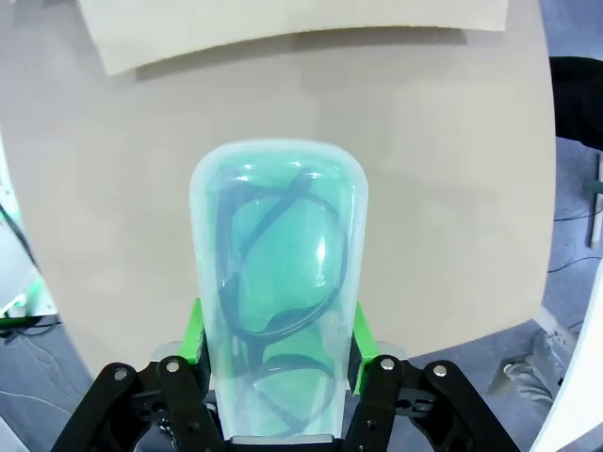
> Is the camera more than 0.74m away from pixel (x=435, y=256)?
no
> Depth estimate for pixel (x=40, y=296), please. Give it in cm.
47.1cm
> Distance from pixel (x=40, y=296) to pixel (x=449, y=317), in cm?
64.3cm
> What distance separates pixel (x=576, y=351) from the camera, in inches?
17.0in
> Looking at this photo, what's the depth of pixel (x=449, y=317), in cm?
35.6cm
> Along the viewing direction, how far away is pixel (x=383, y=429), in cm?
7.4cm
